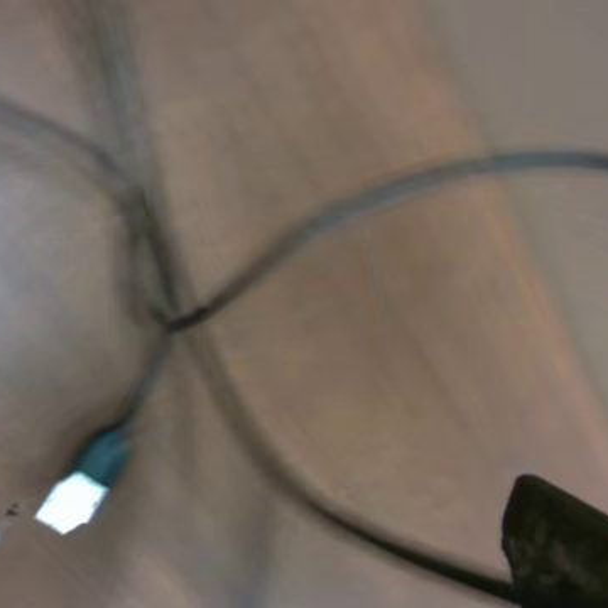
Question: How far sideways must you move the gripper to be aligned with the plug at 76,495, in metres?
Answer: 0.057m left

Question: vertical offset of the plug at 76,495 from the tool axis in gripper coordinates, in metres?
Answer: 0.063m down

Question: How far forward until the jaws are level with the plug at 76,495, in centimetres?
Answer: 6.3cm

